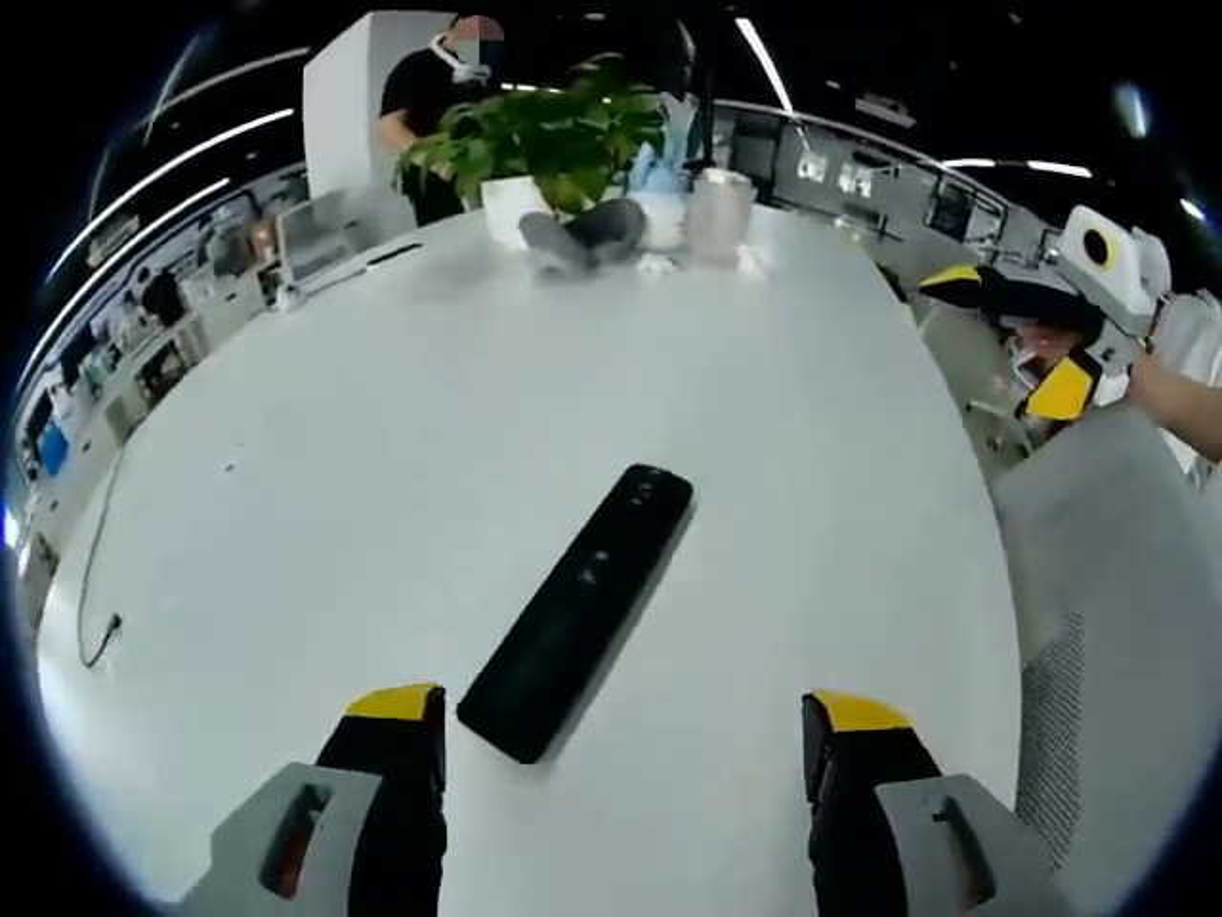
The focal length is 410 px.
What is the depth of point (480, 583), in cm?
17.7
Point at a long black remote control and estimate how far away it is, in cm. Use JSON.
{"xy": [520, 702], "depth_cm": 13.2}
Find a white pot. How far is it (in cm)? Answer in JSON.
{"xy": [510, 199], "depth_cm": 43.6}
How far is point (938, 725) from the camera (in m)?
0.129
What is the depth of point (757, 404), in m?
0.273
